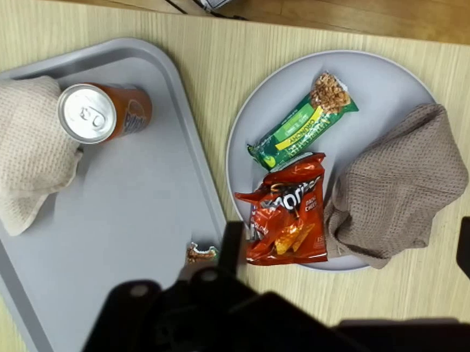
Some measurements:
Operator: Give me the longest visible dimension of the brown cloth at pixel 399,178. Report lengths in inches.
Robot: Roughly 7.7in at its longest.
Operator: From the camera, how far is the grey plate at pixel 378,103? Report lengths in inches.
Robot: About 18.0in.
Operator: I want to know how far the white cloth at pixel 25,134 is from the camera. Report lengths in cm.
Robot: Roughly 39.9cm.
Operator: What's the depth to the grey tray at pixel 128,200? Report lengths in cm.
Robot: Looks like 48.6cm.
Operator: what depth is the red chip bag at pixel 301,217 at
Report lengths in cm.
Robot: Its depth is about 43.5cm.
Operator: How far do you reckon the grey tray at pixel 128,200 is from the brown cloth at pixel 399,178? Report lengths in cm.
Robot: 32.1cm or so.
